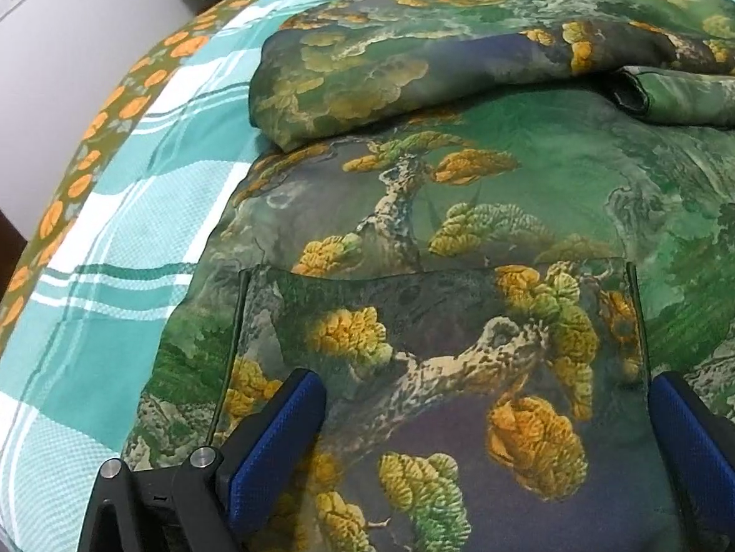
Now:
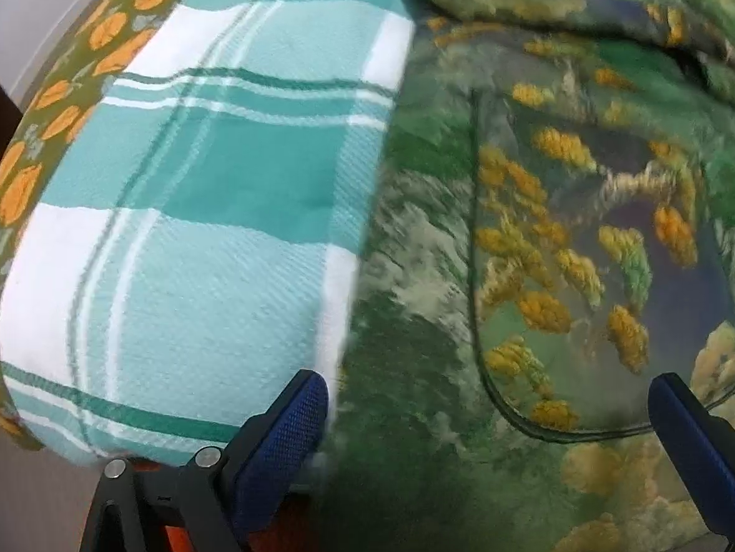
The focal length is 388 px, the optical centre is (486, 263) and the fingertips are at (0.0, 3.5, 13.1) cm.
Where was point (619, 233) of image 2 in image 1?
[413, 463]
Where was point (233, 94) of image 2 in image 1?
[100, 291]
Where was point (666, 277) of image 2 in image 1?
[504, 524]
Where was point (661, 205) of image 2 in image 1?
[506, 397]
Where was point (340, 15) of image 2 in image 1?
[191, 182]
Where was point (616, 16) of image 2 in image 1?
[475, 63]
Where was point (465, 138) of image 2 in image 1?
[221, 346]
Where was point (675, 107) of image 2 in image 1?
[579, 175]
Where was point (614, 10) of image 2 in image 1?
[473, 56]
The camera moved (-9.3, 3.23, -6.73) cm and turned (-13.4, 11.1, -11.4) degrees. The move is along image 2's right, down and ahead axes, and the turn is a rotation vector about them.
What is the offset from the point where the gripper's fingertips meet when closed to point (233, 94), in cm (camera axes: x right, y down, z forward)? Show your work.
Match in image 1: (100, 291)
Lens distortion: too large to triangulate
Depth ≈ 14.8 cm
Right of the camera ≈ -12.5 cm
Down from the camera ≈ -8.4 cm
From the fingertips = (right, down, depth) - fingertips = (-12.5, -8.4, 14.8) - (0.0, 3.5, 13.1) = (-12.5, -11.9, 1.7) cm
Would closing now pinch that exact spot? no
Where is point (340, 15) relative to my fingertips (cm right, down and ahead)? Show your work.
Match in image 1: (191, 182)
Lens distortion: too large to triangulate
Depth ≈ 18.3 cm
Right of the camera ≈ -8.6 cm
Down from the camera ≈ -14.7 cm
From the fingertips = (right, down, depth) - fingertips = (-8.6, -14.7, 18.3) - (0.0, 3.5, 13.1) = (-8.6, -18.2, 5.2) cm
Would closing now pinch that exact spot? no
